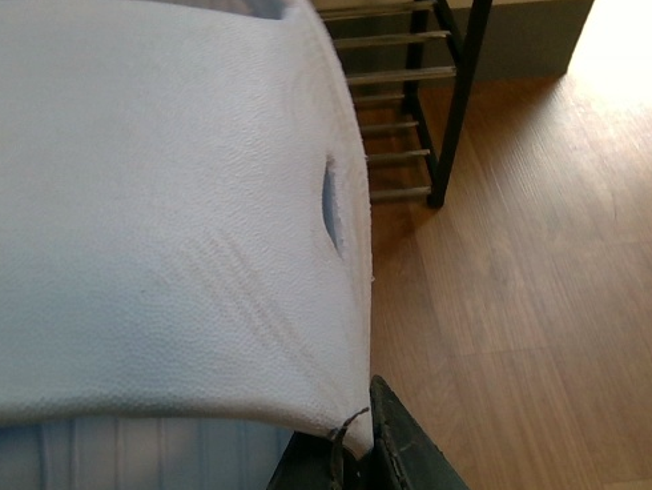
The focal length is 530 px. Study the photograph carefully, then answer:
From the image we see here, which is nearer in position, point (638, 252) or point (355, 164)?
point (355, 164)

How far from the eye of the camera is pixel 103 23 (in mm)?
87

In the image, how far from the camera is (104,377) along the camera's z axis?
0.194 feet

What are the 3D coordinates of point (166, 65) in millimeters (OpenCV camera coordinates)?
(-25, -28, 83)

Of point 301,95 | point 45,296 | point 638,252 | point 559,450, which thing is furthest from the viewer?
point 638,252

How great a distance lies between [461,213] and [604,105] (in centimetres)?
32.5

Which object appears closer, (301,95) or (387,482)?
(387,482)

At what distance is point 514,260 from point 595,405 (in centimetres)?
18.8

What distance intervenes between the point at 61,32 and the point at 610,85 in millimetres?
931

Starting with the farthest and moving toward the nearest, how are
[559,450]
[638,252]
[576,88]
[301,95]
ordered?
[576,88], [638,252], [559,450], [301,95]

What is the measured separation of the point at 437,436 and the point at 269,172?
508 millimetres

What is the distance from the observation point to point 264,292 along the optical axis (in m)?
0.07

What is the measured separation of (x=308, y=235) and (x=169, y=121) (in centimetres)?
2.6

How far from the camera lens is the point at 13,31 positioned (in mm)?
87

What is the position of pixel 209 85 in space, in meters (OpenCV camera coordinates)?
(-0.018, -0.024, 0.082)

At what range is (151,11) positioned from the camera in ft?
0.29

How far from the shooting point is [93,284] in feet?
0.21

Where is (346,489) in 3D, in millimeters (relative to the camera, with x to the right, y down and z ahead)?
(3, 36, 77)

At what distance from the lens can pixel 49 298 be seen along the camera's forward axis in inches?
2.46

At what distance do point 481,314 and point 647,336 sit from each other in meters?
0.18

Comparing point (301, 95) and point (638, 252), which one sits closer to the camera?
point (301, 95)

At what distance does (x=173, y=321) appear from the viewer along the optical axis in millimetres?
62

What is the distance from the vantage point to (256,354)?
0.218 feet
